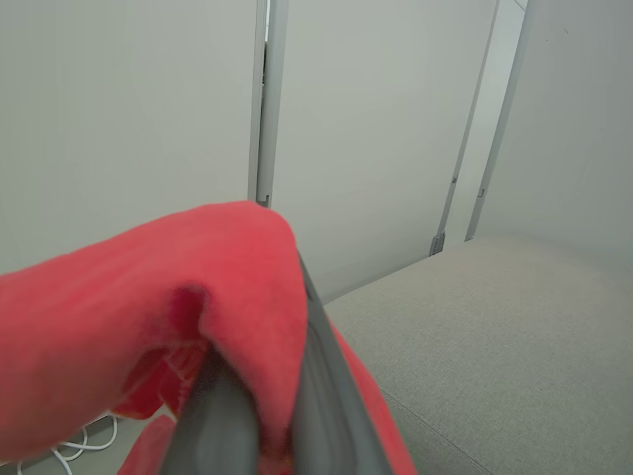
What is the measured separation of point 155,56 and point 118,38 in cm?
6.1

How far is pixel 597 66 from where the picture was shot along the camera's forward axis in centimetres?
105.7

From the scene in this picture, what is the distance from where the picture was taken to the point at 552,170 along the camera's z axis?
122.7cm

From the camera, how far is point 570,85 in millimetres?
1120

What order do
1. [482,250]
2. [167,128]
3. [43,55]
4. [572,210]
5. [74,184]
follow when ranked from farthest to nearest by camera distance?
1. [572,210]
2. [482,250]
3. [167,128]
4. [74,184]
5. [43,55]

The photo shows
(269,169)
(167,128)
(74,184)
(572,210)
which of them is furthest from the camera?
(572,210)

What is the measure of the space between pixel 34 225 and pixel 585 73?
1554mm

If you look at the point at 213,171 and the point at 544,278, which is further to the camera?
the point at 544,278

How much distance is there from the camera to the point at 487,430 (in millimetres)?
428

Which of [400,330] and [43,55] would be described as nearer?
[43,55]

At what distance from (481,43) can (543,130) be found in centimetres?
40.2

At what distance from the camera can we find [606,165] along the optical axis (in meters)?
1.117

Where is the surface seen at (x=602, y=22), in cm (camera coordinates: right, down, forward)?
(88.9, -66.9, 101.5)

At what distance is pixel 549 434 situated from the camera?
16.69 inches

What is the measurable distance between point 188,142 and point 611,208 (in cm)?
134.2

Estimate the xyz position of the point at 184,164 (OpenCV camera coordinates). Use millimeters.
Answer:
(-259, -144, 605)

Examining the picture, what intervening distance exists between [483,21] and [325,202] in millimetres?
956

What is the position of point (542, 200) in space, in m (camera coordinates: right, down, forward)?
(0.840, -0.141, 1.273)

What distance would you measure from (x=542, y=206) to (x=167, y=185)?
1.322m

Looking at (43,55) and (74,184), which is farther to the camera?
(74,184)

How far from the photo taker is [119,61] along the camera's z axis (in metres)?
0.468

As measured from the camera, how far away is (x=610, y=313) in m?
0.751

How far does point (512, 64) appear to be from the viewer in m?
1.237
